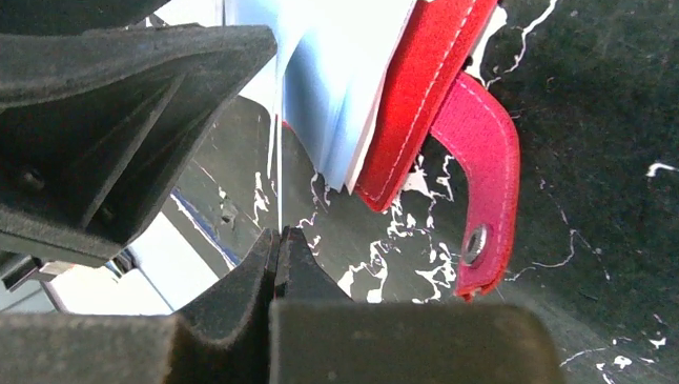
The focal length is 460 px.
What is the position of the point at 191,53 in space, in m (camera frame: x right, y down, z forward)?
(-0.038, -0.035, 0.112)

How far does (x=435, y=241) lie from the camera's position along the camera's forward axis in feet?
0.51

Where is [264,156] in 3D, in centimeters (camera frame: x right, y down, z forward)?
(-3.5, -1.7, 21.0)

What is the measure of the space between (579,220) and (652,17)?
0.05 metres

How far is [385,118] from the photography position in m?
0.13

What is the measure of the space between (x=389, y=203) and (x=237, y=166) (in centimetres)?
11.0

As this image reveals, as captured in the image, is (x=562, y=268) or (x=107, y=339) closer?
(x=107, y=339)

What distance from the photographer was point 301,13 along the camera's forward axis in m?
0.13

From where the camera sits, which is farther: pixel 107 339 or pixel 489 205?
pixel 489 205

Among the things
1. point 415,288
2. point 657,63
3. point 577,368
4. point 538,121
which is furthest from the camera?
point 415,288

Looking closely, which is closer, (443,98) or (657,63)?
(657,63)

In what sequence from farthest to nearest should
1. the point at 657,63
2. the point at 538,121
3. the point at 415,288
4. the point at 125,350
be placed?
the point at 415,288 > the point at 538,121 > the point at 657,63 > the point at 125,350

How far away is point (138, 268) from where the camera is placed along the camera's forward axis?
689 millimetres

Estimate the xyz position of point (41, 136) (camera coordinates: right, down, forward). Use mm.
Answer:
(-69, -13, 99)

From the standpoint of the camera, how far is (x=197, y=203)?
0.32 metres

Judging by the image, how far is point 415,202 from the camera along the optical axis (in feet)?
0.50

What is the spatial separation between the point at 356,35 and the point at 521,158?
5.2 centimetres

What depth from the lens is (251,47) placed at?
13.0 centimetres

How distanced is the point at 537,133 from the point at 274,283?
0.229ft

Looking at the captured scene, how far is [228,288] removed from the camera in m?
0.09

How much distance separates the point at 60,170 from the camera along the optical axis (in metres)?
0.11

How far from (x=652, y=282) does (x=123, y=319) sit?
4.55 inches

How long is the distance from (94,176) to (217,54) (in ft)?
0.15
